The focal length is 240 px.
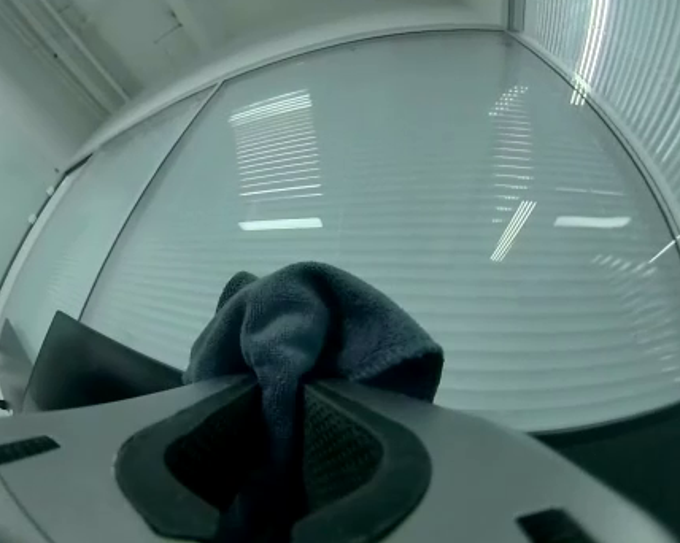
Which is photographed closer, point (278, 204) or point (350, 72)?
point (278, 204)

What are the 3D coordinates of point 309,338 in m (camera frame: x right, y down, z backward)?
(-0.012, 0.028, -0.097)

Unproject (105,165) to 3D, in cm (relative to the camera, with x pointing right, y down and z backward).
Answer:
(-130.1, -60.5, -87.4)

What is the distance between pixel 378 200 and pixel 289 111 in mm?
434

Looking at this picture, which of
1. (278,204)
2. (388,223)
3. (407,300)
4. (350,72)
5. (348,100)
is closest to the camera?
(407,300)

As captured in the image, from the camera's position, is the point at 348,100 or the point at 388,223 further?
the point at 348,100

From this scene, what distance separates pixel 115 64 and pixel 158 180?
2.968 m

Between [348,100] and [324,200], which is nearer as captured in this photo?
[324,200]

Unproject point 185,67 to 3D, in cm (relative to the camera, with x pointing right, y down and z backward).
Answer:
(-130.7, -189.2, -144.7)

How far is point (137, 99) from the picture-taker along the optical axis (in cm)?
152.1

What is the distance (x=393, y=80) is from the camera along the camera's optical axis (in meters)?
0.561

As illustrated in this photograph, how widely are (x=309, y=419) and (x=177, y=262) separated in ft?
1.530

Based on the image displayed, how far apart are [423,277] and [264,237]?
0.862 ft

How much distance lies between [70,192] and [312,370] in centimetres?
200.8

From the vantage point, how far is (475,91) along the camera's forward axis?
18.95 inches

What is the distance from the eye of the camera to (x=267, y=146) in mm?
530

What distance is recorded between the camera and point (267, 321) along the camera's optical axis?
97 mm

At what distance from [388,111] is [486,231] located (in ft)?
1.172

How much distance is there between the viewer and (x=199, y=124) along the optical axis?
71.5 centimetres

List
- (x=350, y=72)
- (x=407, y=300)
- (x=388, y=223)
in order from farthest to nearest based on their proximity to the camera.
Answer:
(x=350, y=72), (x=388, y=223), (x=407, y=300)

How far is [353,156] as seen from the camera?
1.477 ft

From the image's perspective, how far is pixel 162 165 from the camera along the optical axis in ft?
2.072

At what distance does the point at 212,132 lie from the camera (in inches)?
25.60
